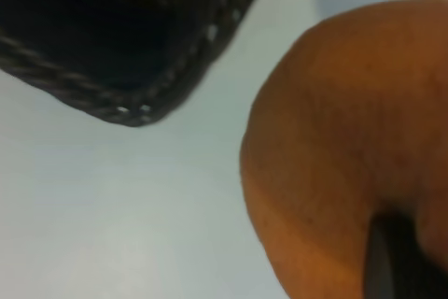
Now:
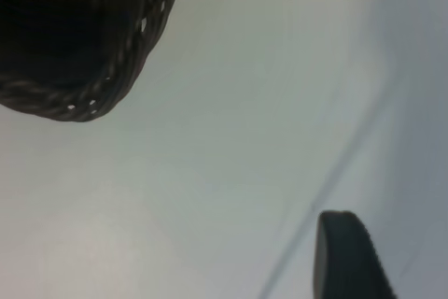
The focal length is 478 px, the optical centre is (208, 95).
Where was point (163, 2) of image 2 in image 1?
[236, 10]
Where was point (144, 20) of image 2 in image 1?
[212, 26]
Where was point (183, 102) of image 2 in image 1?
[238, 119]
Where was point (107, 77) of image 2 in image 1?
[165, 82]
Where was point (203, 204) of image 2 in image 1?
[243, 231]
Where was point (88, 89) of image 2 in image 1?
[143, 92]
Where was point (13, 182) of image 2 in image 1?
[51, 174]
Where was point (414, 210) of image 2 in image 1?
out of view
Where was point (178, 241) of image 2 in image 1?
[210, 266]
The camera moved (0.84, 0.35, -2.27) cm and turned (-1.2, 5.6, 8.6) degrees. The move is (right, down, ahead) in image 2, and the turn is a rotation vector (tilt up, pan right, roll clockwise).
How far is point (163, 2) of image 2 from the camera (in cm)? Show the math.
Match in image 1: (236, 10)
Lens distortion: small
Without the rotation = (236, 10) rotated by (1.2, -5.6, -8.6) degrees = (176, 0)
Parallax in x = 176 − 163 = 13 px
Pixels from centre = 176 − 208 = -32 px
Depth = (focal length × move right − pixels from centre × move ahead) ÷ parallax = (478 × 0.84 − (-32) × (-2.27)) ÷ 13 = (401.52 − 72.64) ÷ 13 = 328.88 ÷ 13 = 25.3 cm
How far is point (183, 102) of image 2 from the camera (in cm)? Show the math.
Match in image 1: (238, 119)
Lens distortion: small
Without the rotation = (238, 119) rotated by (1.2, -5.6, -8.6) degrees = (194, 108)
Parallax in x = 194 − 183 = 11 px
Pixels from centre = 194 − 208 = -14 px
Depth = (focal length × move right − pixels from centre × move ahead) ÷ parallax = (478 × 0.84 − (-14) × (-2.27)) ÷ 11 = (401.52 − 31.78) ÷ 11 = 369.74 ÷ 11 = 33.6 cm
